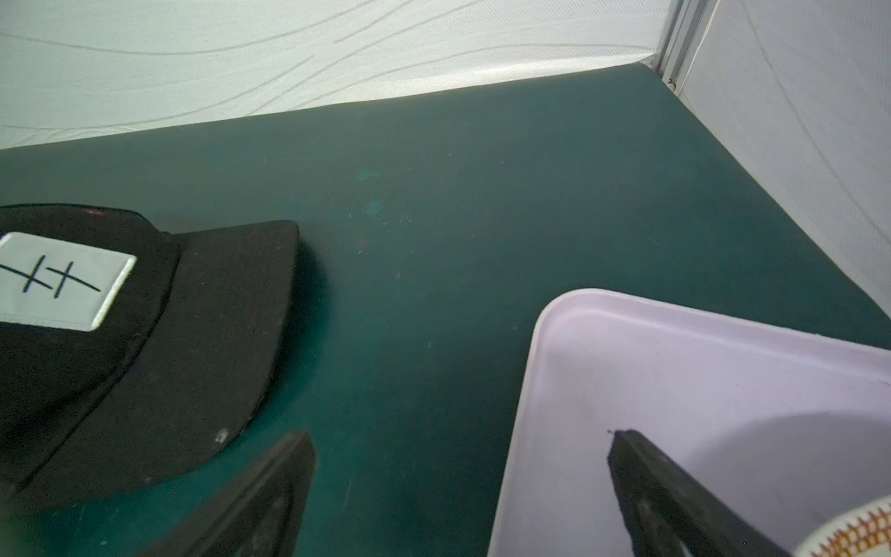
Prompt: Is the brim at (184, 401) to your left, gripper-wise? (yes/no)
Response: Yes.

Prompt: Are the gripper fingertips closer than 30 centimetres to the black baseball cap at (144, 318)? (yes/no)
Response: Yes.

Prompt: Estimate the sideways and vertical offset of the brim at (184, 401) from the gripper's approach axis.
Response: Left by 5.8 inches, then down by 1.8 inches.

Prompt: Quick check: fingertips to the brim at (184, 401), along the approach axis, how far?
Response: 2.2 inches.

